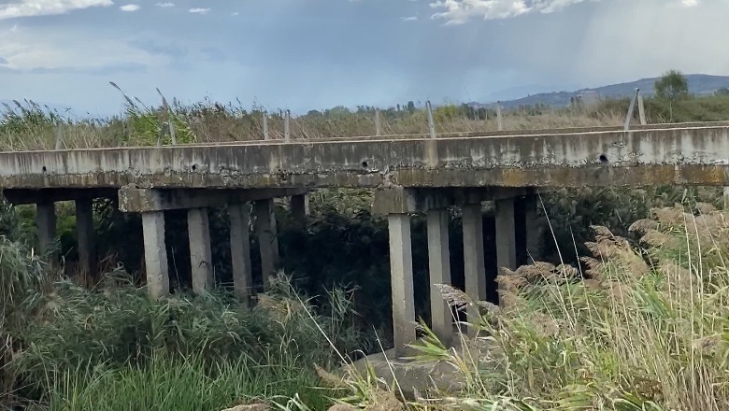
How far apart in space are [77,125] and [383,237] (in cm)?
793

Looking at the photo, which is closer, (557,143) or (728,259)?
(728,259)

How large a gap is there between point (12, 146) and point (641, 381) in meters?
15.9

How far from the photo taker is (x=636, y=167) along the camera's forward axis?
852 cm

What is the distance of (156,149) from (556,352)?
805 centimetres

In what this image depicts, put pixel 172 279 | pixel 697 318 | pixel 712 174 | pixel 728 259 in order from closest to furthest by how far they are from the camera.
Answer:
pixel 697 318, pixel 728 259, pixel 712 174, pixel 172 279

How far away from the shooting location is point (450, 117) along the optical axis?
2266 centimetres

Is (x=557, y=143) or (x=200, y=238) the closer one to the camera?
(x=557, y=143)

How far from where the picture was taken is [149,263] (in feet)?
38.2

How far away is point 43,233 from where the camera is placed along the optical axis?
582 inches

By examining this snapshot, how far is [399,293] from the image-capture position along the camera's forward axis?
402 inches

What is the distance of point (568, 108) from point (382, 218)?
9384mm

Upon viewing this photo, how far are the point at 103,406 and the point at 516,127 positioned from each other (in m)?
14.5

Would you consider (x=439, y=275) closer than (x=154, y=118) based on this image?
Yes

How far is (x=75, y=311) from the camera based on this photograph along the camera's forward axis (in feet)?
29.9

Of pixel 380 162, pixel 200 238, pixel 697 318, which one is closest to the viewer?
pixel 697 318

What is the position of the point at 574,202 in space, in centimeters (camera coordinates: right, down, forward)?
(344, -5, 1399)

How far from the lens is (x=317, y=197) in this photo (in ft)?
56.3

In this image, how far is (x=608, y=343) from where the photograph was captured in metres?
4.52

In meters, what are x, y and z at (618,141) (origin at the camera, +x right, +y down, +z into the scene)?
(2.54, -0.64, 8.55)

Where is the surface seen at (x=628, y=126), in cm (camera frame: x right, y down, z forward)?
(270, -81, 871)

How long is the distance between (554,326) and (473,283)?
7.16m

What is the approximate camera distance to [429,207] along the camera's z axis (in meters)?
10.3
